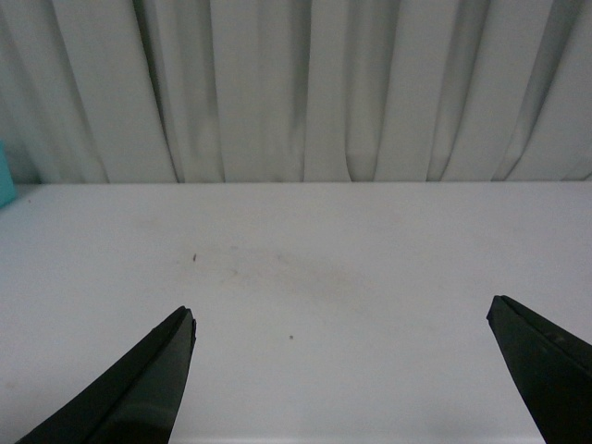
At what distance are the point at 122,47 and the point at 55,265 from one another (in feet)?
1.065

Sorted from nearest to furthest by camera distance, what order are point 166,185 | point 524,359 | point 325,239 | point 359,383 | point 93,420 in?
point 93,420
point 524,359
point 359,383
point 325,239
point 166,185

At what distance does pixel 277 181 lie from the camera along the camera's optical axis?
66.5cm

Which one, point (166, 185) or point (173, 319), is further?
point (166, 185)

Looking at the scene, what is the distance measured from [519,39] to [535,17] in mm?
29

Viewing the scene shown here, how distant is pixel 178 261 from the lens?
51.2 cm

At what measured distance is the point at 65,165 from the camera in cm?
64.2

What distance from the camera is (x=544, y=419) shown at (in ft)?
0.269

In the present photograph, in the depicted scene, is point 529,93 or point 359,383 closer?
point 359,383

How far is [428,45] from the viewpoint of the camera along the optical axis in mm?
525

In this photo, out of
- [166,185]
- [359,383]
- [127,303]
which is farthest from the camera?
[166,185]

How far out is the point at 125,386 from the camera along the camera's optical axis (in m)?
0.069

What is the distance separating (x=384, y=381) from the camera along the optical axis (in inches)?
14.15

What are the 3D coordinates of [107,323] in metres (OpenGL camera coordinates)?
(-0.218, -0.112, -0.423)

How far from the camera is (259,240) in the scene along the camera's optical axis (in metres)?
0.555

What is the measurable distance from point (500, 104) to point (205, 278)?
1.684ft

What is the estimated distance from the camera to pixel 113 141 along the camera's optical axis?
605mm

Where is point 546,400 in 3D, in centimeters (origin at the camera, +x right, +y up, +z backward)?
(5.5, -3.8, -8.1)

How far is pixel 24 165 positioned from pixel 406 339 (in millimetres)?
683

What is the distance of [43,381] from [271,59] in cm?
48.7

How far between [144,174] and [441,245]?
1.659ft

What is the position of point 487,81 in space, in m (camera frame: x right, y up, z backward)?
(0.289, 0.218, -0.551)

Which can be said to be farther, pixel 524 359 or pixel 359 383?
pixel 359 383
